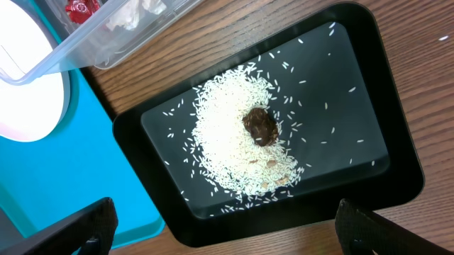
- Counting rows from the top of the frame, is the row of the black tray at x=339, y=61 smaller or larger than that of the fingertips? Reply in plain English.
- The row number is smaller for the black tray at x=339, y=61.
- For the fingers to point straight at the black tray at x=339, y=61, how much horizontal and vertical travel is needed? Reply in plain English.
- Needs 0.107 m right and 0.038 m up to point at the black tray at x=339, y=61.
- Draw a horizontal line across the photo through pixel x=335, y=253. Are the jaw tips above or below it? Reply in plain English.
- In the photo, the jaw tips are above pixel x=335, y=253.
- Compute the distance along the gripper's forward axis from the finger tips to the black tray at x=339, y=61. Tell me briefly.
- 0.151 m forward.
